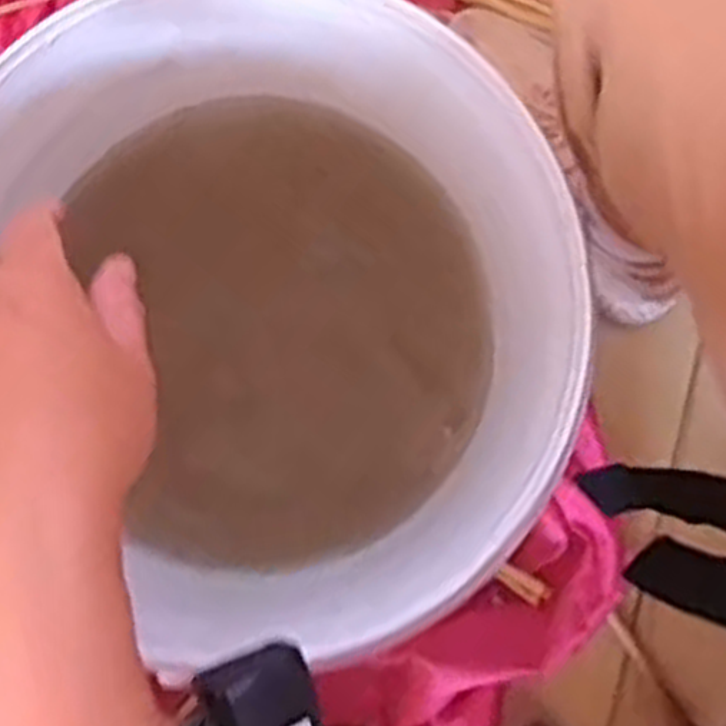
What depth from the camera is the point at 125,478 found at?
332 millimetres

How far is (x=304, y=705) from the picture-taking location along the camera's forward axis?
0.35m

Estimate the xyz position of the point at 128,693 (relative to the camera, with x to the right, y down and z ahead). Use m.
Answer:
(-0.061, 0.083, 0.308)

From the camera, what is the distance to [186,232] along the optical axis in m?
0.69

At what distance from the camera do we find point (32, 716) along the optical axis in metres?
0.30

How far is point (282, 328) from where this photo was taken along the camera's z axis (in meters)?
0.71

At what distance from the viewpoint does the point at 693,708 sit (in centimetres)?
78.6

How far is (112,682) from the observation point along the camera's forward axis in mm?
305

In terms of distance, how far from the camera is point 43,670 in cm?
29.5

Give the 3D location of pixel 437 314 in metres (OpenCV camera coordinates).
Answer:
(0.046, -0.033, 0.717)

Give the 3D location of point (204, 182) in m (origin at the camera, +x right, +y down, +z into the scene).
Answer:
(-0.099, -0.112, 0.689)

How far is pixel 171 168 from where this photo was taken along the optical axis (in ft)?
2.24
